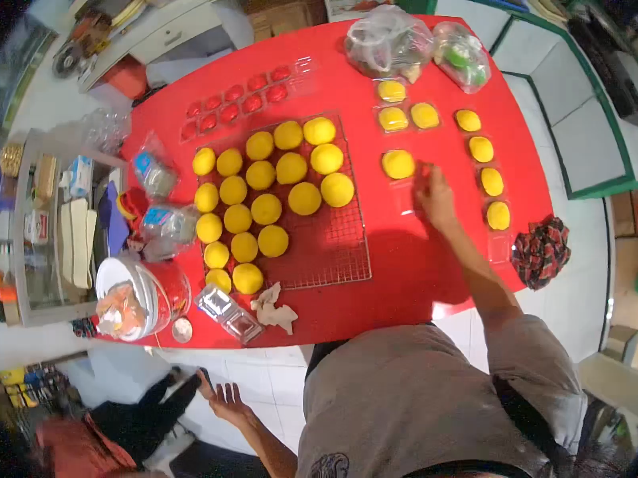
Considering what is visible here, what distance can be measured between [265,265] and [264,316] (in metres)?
0.114

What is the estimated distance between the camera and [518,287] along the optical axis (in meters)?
0.465

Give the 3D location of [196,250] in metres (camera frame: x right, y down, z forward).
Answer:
(-0.310, 0.031, 0.568)

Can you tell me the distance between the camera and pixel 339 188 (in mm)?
501

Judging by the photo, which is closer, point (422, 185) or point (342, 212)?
point (422, 185)

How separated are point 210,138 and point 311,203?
0.349 metres

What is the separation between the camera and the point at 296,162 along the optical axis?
522mm

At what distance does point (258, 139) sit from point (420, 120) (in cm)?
38.7

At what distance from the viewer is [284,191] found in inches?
22.07

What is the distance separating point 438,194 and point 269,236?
1.189ft

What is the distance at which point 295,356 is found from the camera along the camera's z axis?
52.09 inches

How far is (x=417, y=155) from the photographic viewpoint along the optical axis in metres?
0.505

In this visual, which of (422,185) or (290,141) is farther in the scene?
(290,141)

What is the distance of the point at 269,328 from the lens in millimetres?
531

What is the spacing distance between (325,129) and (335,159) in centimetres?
7.7

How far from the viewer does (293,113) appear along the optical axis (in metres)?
0.551

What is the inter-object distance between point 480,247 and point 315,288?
38.6cm

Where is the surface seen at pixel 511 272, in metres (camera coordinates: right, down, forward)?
(0.479, 0.089, 0.474)

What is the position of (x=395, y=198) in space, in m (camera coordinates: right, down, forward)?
(0.166, -0.087, 0.511)

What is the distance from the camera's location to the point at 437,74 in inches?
19.37
